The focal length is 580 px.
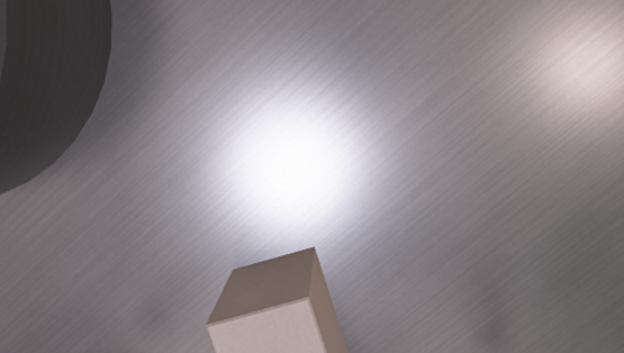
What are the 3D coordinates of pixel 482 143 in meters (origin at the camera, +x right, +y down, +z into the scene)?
(0.044, -0.009, 0.149)

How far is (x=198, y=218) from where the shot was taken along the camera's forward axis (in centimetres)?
15.7

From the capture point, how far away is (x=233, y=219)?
0.156m

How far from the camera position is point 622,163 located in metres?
0.149

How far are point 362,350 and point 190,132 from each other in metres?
0.077

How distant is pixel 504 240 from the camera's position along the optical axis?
0.506ft

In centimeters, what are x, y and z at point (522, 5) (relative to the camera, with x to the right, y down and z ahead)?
(5.2, -4.3, 14.2)

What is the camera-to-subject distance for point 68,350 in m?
0.166

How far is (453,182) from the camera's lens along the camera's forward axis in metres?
0.152

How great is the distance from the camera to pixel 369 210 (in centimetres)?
15.4

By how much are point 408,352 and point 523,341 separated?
0.032 metres

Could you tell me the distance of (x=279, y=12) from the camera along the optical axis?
5.70 inches

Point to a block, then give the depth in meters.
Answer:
(286, 351), 0.126 meters
